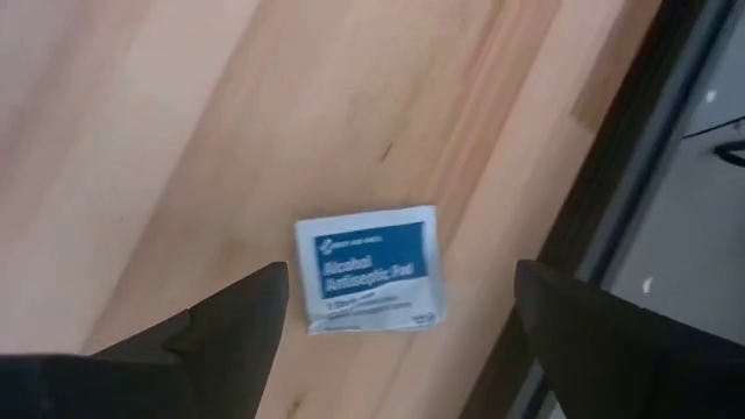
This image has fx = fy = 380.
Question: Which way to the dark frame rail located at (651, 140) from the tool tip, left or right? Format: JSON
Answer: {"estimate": "right"}

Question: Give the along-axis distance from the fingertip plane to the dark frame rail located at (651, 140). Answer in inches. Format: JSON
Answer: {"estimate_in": 1.6}

